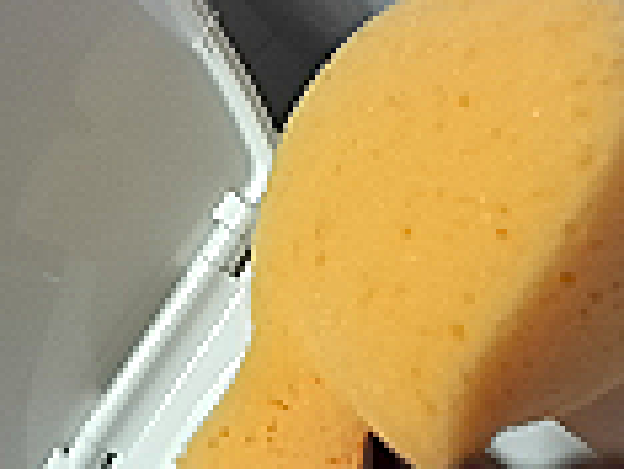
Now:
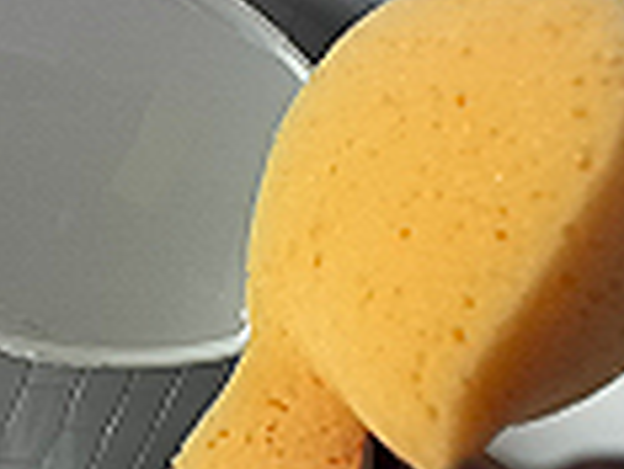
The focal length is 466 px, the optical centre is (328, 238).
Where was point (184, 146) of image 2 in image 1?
out of view
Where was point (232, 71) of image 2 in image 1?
[102, 59]
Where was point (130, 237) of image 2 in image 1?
out of view
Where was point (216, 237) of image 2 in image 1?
[18, 343]
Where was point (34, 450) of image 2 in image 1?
out of view
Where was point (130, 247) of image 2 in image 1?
out of view
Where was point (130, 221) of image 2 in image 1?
out of view
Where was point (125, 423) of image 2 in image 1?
out of view
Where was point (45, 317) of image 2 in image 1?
out of view
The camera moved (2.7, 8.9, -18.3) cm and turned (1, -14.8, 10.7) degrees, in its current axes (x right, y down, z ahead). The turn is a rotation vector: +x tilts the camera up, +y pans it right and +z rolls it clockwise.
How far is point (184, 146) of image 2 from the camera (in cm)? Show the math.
Same point in image 1: out of view, so can't triangulate
Depth by eye ~ 44.9 cm
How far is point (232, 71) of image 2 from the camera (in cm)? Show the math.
Same point in image 1: (102, 59)
Lens distortion: small
With the camera's turn undone = (102, 59) rotated by (-1, 14.8, -10.7) degrees = (212, 114)
Shift in y = 114 - 71 = 43 px
Pixels from centre = 114 - 238 = -124 px
Depth = (focal length * move down - pixels from centre * move ahead) / shift = (466 * 8.9 - (-124) * (-18.3)) / 43 = (4147.4 - 2269.2) / 43 = 1878.2 / 43 = 43.7 cm
